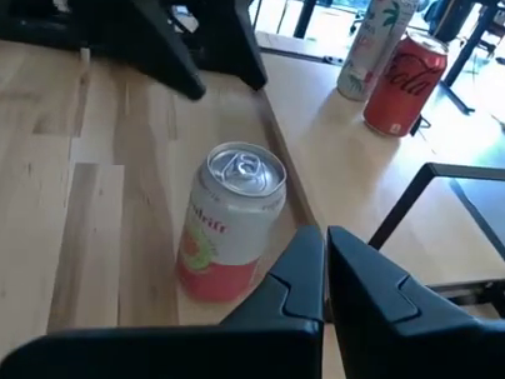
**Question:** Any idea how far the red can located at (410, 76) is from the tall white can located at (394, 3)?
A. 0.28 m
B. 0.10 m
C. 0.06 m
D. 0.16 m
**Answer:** B

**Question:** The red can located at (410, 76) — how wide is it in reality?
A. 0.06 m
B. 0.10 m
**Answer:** A

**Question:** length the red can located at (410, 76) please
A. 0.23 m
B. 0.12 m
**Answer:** B

